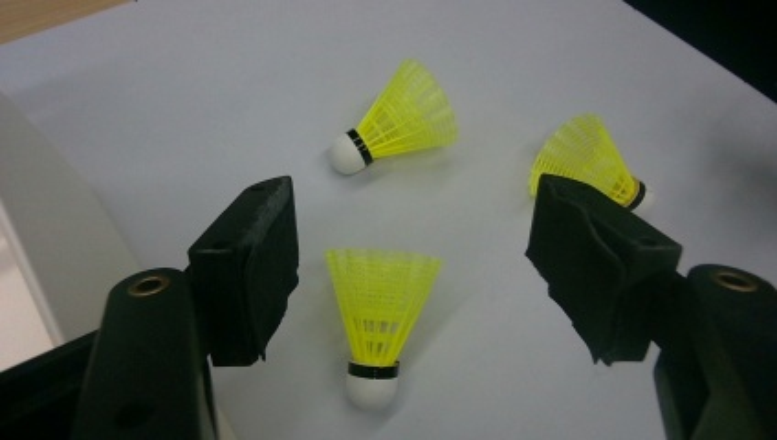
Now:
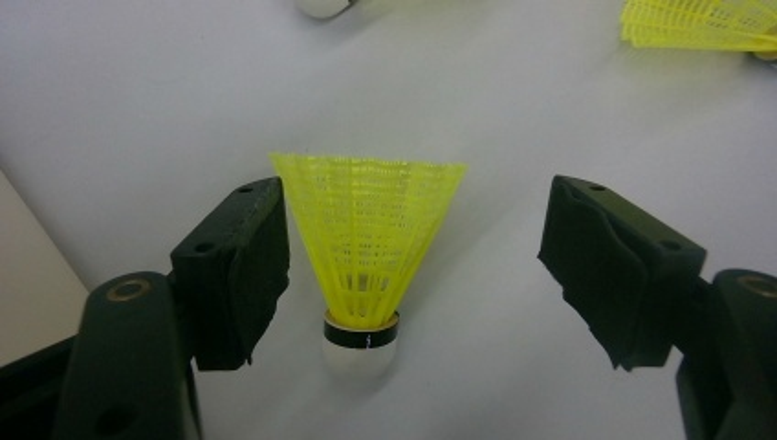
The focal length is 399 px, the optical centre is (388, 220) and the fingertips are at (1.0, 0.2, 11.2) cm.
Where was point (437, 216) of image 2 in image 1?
[427, 289]
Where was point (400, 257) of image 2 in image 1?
[404, 313]
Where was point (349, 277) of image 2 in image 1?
[368, 325]
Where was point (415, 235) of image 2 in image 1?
[413, 299]
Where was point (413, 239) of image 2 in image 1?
[412, 301]
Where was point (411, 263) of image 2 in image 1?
[411, 321]
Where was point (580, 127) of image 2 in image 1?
[511, 244]
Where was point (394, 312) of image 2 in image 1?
[397, 358]
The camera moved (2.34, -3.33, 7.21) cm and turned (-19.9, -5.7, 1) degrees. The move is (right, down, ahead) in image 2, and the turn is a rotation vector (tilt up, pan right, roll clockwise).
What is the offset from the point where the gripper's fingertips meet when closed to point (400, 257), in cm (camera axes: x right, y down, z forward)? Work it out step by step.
Same point in image 1: (404, 313)
Lens distortion: small
With the camera's turn undone = (404, 313) rotated by (19.9, 5.7, -1) degrees = (444, 172)
Shift in y = 172 - 257 = -85 px
Pixels from centre = 172 - 220 = -48 px
Depth = (focal length · move down - pixels from centre · move ahead) / shift = (399 · (-3.33) - (-48) · 7.21) / (-85) = (-1328.67 - (-346.08)) / (-85) = -982.59 / (-85) = 11.6 cm
Right of the camera = (x - centre x) · depth / focal length = (400 - 388) · 11.6 / 399 = 0.3 cm
Down from the camera = (y - centre y) · depth / focal length = (257 - 220) · 11.6 / 399 = 1.1 cm
From the fingertips = (right, down, depth) - fingertips = (0.3, 1.1, 11.6) - (1.0, 0.2, 11.2) = (-0.7, 0.9, 0.4) cm
Between the fingers? yes
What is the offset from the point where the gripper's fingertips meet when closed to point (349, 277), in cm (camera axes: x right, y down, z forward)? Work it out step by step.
Same point in image 1: (368, 325)
Lens distortion: small
With the camera's turn undone = (368, 325) rotated by (19.9, 5.7, -1) degrees = (409, 184)
Shift in y = 184 - 277 = -93 px
Pixels from centre = 184 - 220 = -36 px
Depth = (focal length · move down - pixels from centre · move ahead) / shift = (399 · (-3.33) - (-36) · 7.21) / (-93) = (-1328.67 - (-259.56)) / (-93) = -1069.11 / (-93) = 11.5 cm
Right of the camera = (x - centre x) · depth / focal length = (349 - 388) · 11.5 / 399 = -1.1 cm
Down from the camera = (y - centre y) · depth / focal length = (277 - 220) · 11.5 / 399 = 1.6 cm
From the fingertips = (right, down, depth) - fingertips = (-1.1, 1.6, 11.5) - (1.0, 0.2, 11.2) = (-2.1, 1.4, 0.3) cm
Between the fingers? maybe
